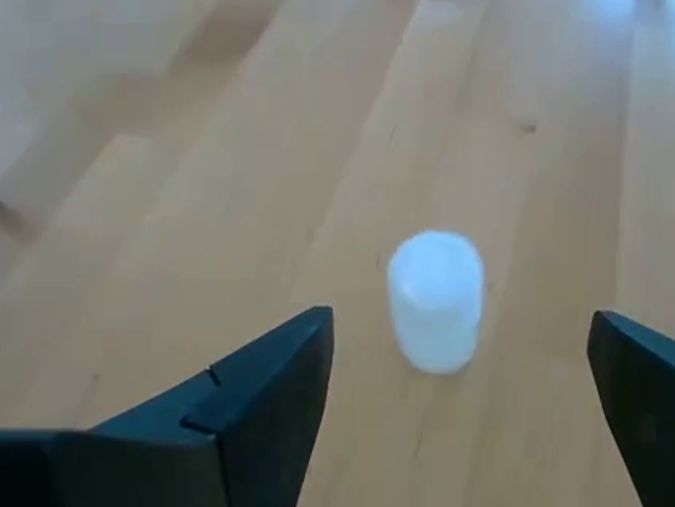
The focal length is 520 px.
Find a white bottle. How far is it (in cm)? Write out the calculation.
Location: (435, 266)
Endpoints: (391, 302), (482, 302)
Size in the image = 482 − 391 = 91 px
Actual size ≈ 3.1 cm
Distance = focal length × actual size ÷ size in the image = 520 × 3.1 ÷ 91 = 17.7 cm
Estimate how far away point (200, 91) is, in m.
0.318
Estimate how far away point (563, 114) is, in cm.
29.2
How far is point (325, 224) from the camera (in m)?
0.260
